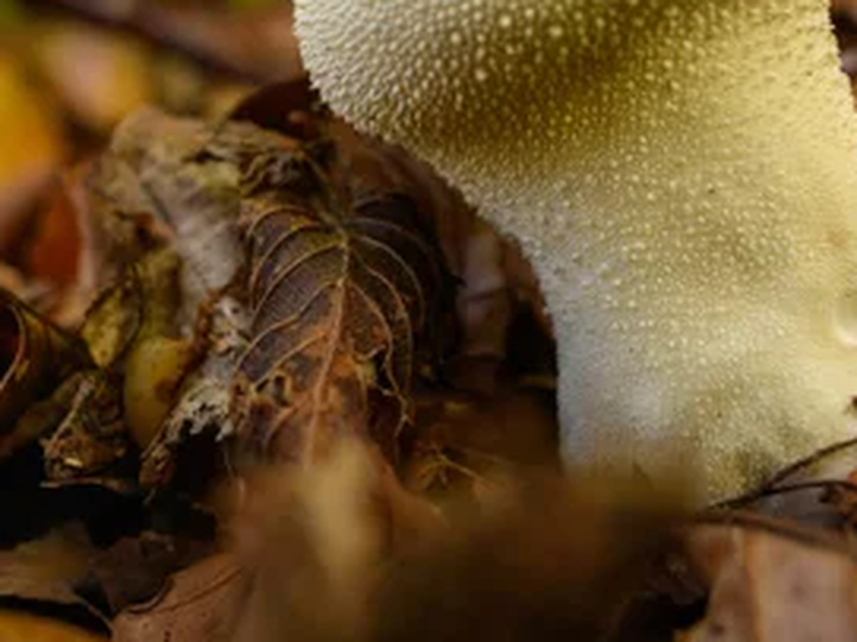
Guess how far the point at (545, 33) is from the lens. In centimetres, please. 11.1 cm.
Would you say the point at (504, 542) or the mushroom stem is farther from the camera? The mushroom stem.
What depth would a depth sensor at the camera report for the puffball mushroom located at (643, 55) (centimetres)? 11.5 cm.
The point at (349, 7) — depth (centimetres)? 11.5 cm.
